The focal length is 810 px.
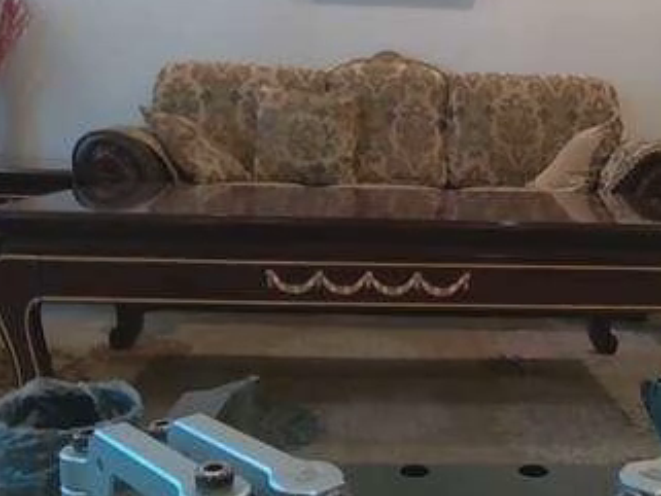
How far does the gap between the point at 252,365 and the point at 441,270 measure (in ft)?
2.744

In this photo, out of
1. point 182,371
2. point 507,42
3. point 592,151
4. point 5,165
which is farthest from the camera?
point 507,42

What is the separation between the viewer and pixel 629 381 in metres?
2.262

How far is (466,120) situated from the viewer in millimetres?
3498

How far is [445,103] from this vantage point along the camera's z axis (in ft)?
11.639

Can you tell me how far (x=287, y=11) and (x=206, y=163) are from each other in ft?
3.481

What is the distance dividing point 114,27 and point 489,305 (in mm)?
2689

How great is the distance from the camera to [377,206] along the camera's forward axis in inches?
80.25

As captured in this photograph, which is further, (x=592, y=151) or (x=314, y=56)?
(x=314, y=56)

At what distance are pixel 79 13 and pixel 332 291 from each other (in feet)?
8.511

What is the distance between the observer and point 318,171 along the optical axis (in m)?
3.359

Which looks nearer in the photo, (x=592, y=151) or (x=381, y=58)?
(x=592, y=151)

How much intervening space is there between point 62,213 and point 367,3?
2.342m

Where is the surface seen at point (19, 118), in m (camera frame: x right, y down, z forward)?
(-1.445, -0.612, 3.903)

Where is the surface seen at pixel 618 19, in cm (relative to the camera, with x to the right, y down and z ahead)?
(137.4, -109.3, 368.5)

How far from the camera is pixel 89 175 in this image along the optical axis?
3.001 meters

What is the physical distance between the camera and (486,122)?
3.474 metres

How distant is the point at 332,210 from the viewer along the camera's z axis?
1901mm

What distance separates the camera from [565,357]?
2.499 m

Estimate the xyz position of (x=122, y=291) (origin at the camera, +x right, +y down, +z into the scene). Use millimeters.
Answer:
(-457, 94, 1854)

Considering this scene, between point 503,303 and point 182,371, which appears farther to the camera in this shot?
point 182,371

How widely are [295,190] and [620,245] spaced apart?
99.7cm

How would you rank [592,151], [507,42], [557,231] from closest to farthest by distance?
[557,231], [592,151], [507,42]
